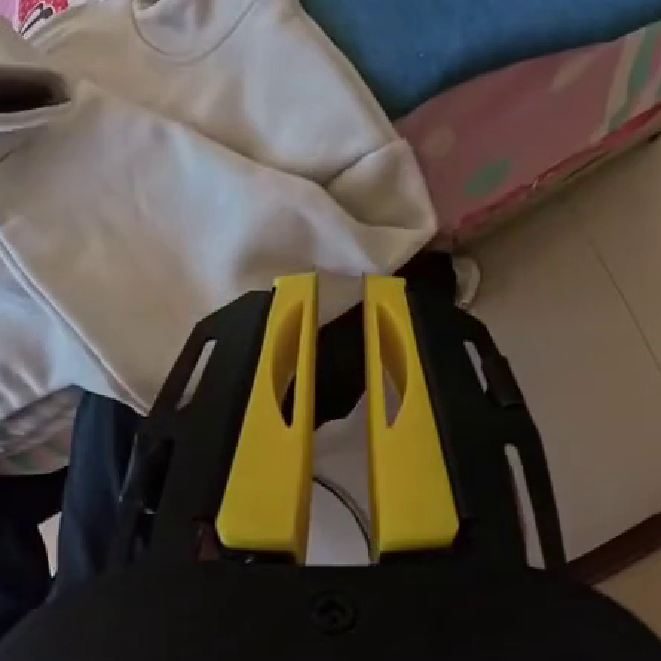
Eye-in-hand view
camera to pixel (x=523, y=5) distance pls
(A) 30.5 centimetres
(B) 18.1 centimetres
B
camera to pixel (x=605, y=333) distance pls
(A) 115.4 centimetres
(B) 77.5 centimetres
B
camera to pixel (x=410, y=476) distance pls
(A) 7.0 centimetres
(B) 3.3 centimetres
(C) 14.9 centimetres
A
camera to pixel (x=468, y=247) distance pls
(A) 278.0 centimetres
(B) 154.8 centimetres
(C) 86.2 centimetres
C
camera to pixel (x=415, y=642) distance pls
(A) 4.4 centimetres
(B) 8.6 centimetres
A
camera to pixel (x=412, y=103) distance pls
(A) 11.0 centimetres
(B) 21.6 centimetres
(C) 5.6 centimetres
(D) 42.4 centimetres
B
